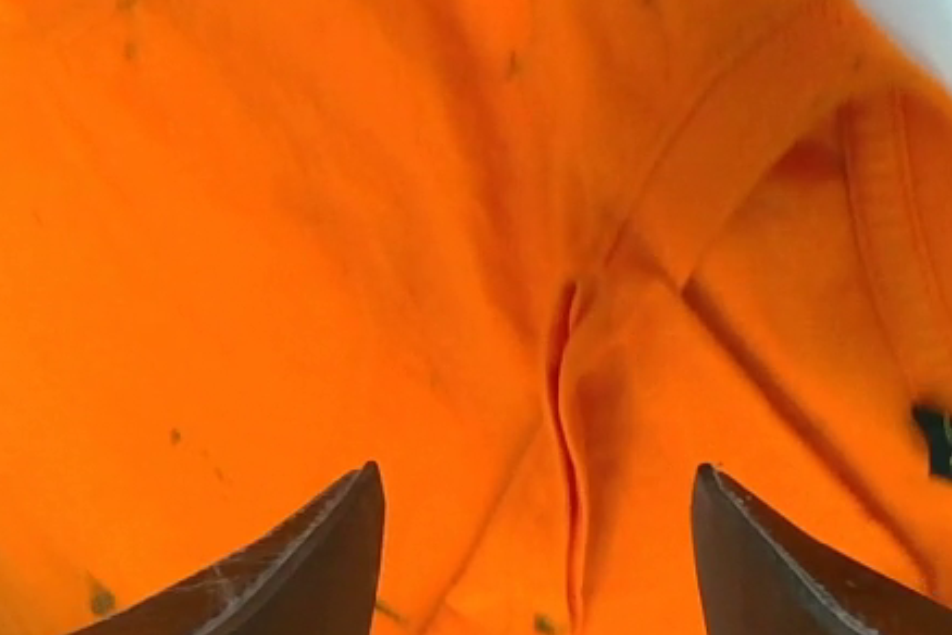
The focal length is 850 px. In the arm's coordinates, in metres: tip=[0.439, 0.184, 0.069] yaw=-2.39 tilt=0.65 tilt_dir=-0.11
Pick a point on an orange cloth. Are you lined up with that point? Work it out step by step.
Orange cloth: at (490, 172)
Going straight down, the gripper lands at: (624, 399)
Offset right in the image ≈ -0.034 m
Offset up in the image ≈ 0.046 m
Image right, in the arm's axes = (cos(yaw), sin(yaw)) = (cos(-2.39), sin(-2.39)) = (-0.731, -0.683)
Image up, in the arm's axes = (-sin(yaw), cos(yaw)) = (0.683, -0.731)
Move = offset right * image right + offset up * image up = -0.034 * (-0.731, -0.683) + 0.046 * (0.683, -0.731) = (0.056, -0.010) m
New position = tip + move = (0.439, 0.184) + (0.056, -0.010) = (0.495, 0.174) m
Distance to move = sqrt(0.056^2 + (-0.010)^2) = 0.057 m
Lined up (within 0.02 m)? 0.057 >= 0.02, so no
